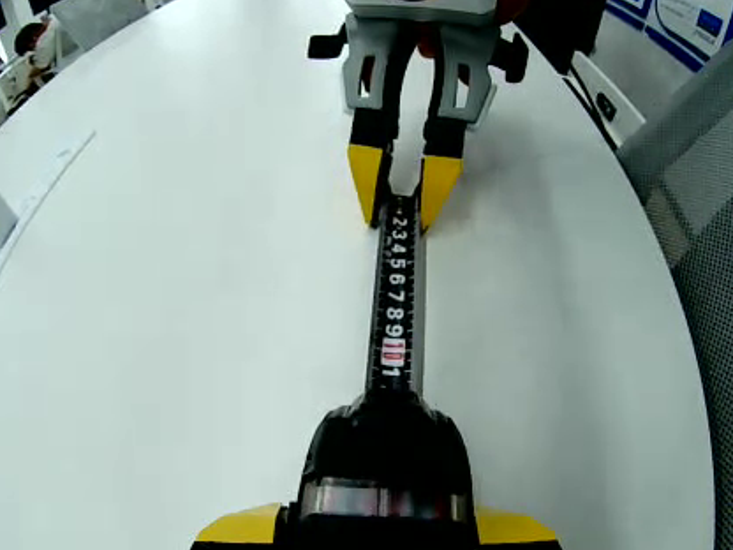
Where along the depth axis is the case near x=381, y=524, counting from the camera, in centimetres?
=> It's 6.4cm away.
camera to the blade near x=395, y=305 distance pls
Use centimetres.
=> Estimated at 18.4cm.
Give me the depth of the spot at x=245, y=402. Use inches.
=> About 6.5in.
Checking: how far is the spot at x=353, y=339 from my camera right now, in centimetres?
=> Its depth is about 18.3cm.
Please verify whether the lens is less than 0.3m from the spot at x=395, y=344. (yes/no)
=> yes
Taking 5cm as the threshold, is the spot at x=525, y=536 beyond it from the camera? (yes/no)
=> yes
